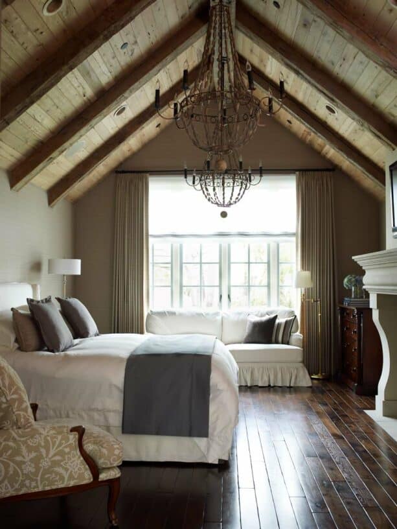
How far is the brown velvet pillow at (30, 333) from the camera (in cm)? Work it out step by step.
Edge pixels: (17, 308), (33, 351)
Physical size: about 37.9 cm
Size in pixels = sqrt((33 - 17)^2 + (351 - 308)^2) = 46 px
Focal length: about 520 px
Distance = focal length * physical size / size in pixels = 520 * 37.9 / 46 = 428.4 cm
